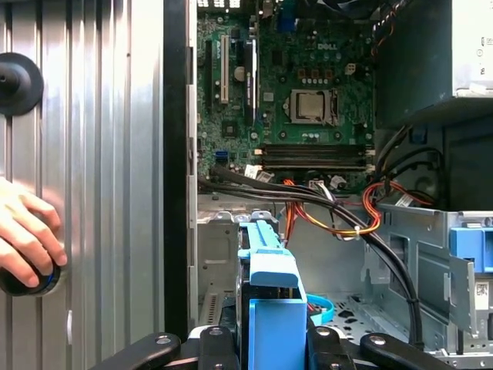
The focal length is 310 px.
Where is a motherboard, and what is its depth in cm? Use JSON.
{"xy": [286, 88], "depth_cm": 40.8}
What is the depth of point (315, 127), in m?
0.410
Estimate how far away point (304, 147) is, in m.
0.404
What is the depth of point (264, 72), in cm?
40.8
